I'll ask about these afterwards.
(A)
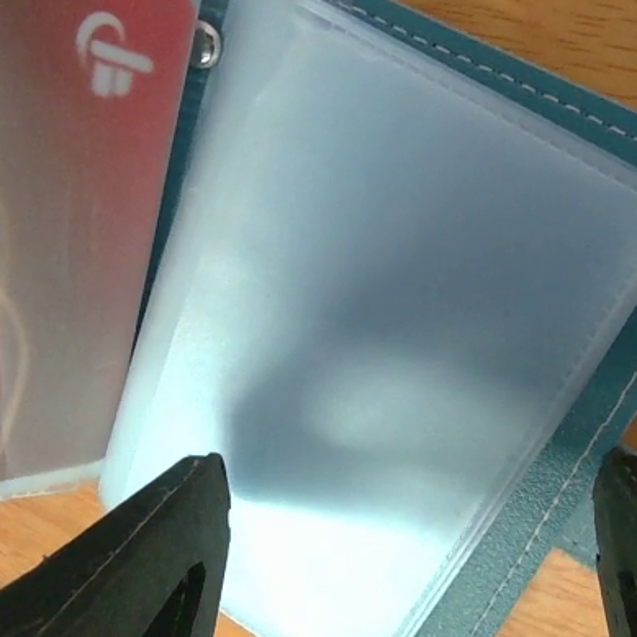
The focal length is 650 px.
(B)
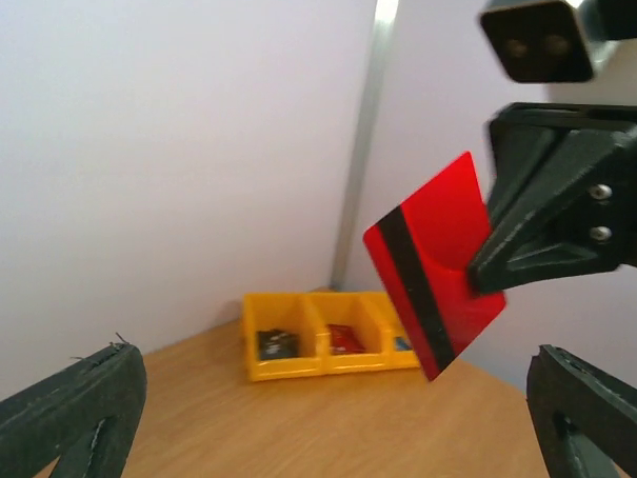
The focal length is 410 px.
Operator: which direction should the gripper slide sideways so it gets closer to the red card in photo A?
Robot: Left
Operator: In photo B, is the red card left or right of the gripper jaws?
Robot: Right
